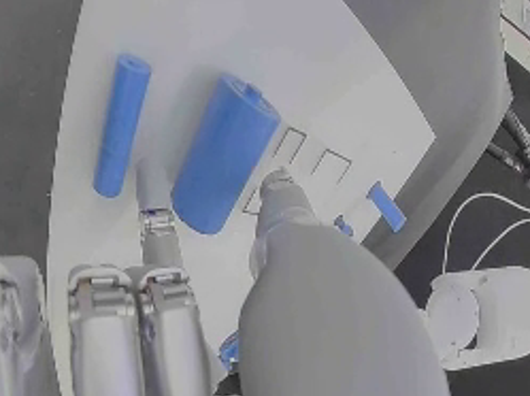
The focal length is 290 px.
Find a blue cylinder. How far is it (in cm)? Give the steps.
Pixel: (235, 128)
Edges: (194, 143), (251, 171)
Apparent size = sqrt((251 - 194)**2 + (171 - 143)**2) = 64 px
Real size ~ 2.9 cm
Depth = focal length * real size / apparent size = 290 * 2.9 / 64 = 13.1 cm
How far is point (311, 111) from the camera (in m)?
0.18
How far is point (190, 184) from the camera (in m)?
0.14
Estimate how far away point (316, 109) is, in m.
0.18
